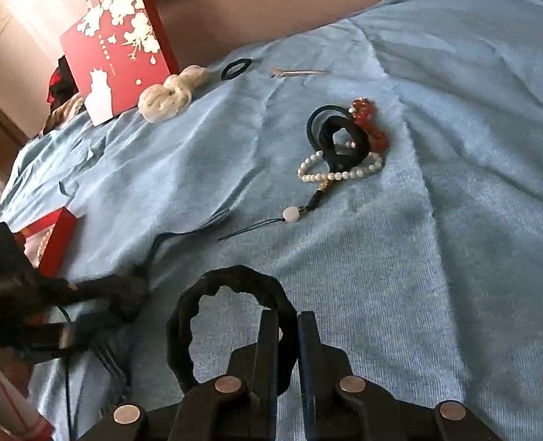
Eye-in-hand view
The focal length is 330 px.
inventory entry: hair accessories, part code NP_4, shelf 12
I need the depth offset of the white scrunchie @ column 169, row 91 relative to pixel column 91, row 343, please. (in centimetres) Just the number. 21.5
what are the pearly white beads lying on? they're lying on the blue cloth.
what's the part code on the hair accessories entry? NP_4
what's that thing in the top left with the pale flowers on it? it's a red bag or box with a cream floral pattern.
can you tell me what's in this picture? a black gripper is reaching over a wrinkled blue cloth scattered with hair ties, a string of beads and other small accessories, with a red floral bag or box at the back.
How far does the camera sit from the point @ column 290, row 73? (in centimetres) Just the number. 38.7
